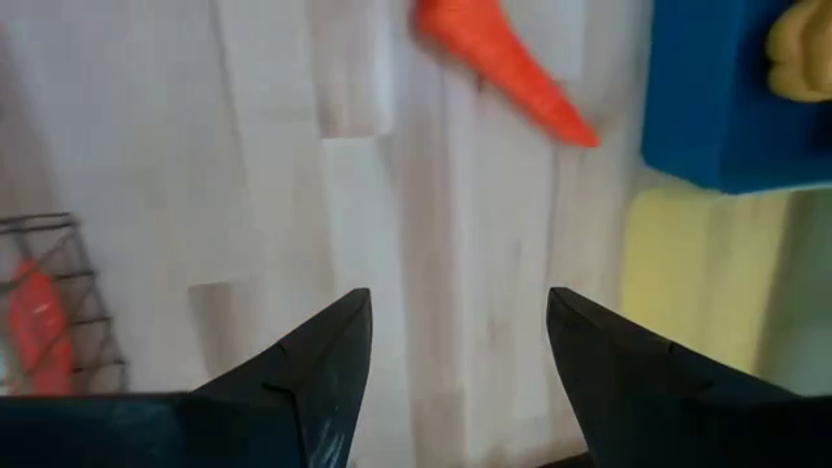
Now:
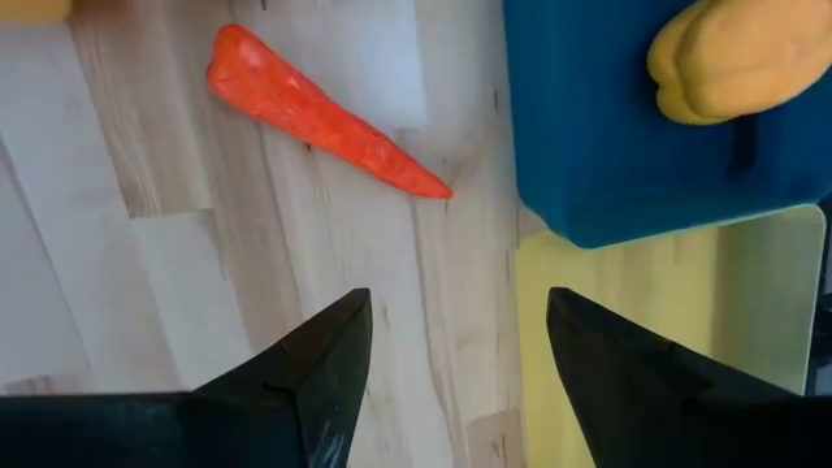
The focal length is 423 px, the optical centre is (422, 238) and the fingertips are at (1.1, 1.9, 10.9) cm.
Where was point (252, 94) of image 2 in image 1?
[467, 25]
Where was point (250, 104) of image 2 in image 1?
[462, 35]
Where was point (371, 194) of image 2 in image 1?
[522, 137]
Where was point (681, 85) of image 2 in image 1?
[803, 61]
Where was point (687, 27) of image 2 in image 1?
[814, 12]
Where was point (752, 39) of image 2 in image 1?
out of view
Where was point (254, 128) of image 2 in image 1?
[437, 60]
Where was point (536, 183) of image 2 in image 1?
[668, 141]
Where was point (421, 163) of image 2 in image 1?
[576, 112]
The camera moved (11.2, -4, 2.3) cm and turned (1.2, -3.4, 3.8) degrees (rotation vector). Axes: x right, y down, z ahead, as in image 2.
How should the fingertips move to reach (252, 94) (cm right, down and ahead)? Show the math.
Match in image 1: (467, 25)
Lens distortion: small
With the camera's turn undone = (467, 25) rotated by (-1.2, 3.4, -3.8) degrees = (478, 31)
Disparity in x = 478 - 252 = 226 px
Pixels from centre = 478 - 422 = 56 px
Depth = (focal length * move right - pixels from centre * move ahead) / disparity = (423 * 11.2 - 56 * 2.3) / 226 = (4737.6 - 128.8) / 226 = 4608.8 / 226 = 20.4 cm
Right of the camera = (x - centre x) * depth / focal length = (252 - 422) * 20.4 / 423 = -8.2 cm
Down from the camera = (y - centre y) * depth / focal length = (94 - 238) * 20.4 / 423 = -6.9 cm
From the fingertips = (right, down, depth) - fingertips = (-8.2, -6.9, 20.4) - (1.1, 1.9, 10.9) = (-9.3, -8.8, 9.5) cm
Between the fingers? no
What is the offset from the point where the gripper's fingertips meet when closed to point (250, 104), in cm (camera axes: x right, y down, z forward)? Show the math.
Match in image 1: (462, 35)
Lens distortion: small
With the camera's turn undone = (462, 35) rotated by (-1.2, 3.4, -3.8) degrees = (474, 42)
Disparity in x = 474 - 250 = 224 px
Pixels from centre = 474 - 422 = 52 px
Depth = (focal length * move right - pixels from centre * move ahead) / disparity = (423 * 11.2 - 52 * 2.3) / 224 = (4737.6 - 119.6) / 224 = 4618 / 224 = 20.6 cm
Right of the camera = (x - centre x) * depth / focal length = (250 - 422) * 20.6 / 423 = -8.4 cm
Down from the camera = (y - centre y) * depth / focal length = (104 - 238) * 20.6 / 423 = -6.5 cm
From the fingertips = (right, down, depth) - fingertips = (-8.4, -6.5, 20.6) - (1.1, 1.9, 10.9) = (-9.5, -8.4, 9.7) cm
Between the fingers? no
